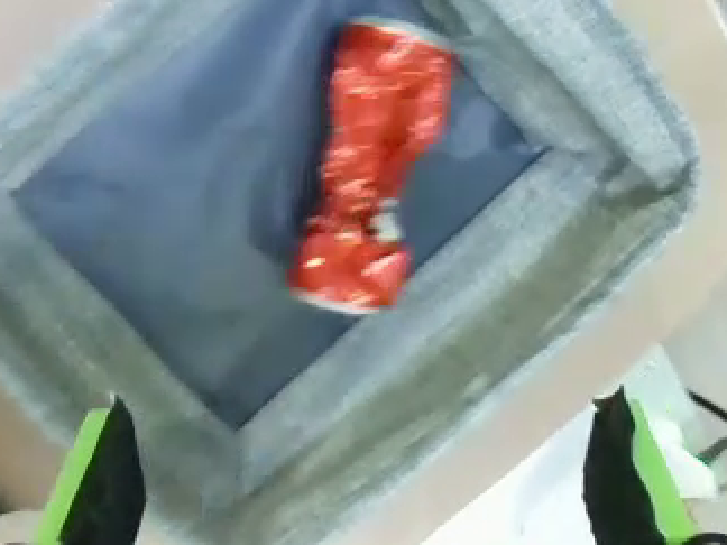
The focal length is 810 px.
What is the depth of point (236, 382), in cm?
38.6
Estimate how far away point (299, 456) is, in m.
0.390
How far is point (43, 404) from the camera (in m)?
0.299
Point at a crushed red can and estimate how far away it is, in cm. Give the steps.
Pixel: (389, 90)
Edges: (345, 310), (404, 22)
Apparent span = √((404 − 345)² + (310 − 22)²) = 294 px
Real span ≈ 12.5 cm
Distance from the camera = focal length × real span ÷ apparent span = 810 × 12.5 ÷ 294 = 34.4 cm
